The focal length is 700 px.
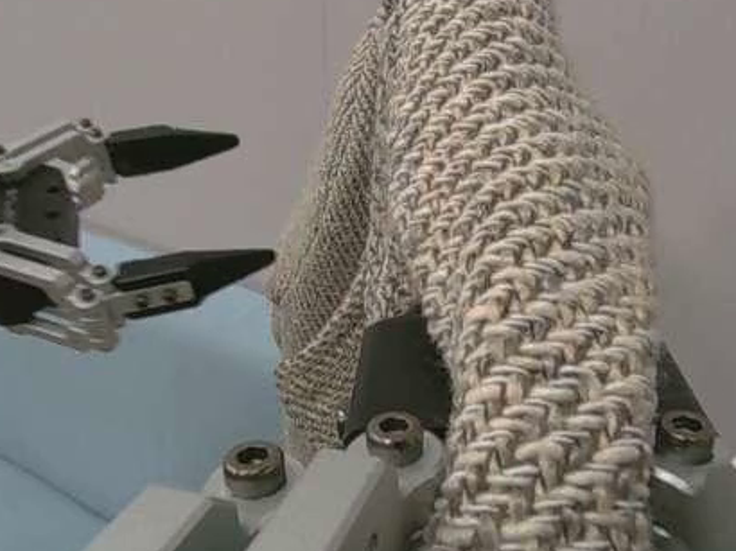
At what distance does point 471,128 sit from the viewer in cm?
14.7

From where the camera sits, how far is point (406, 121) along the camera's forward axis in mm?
158

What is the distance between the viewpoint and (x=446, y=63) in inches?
6.22

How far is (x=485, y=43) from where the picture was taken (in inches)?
6.23

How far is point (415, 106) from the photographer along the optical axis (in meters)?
0.157

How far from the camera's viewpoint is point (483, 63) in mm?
155

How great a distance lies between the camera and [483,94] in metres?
0.150

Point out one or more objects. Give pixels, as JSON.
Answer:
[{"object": "knit", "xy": [534, 300]}]

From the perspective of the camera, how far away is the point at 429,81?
0.158 metres
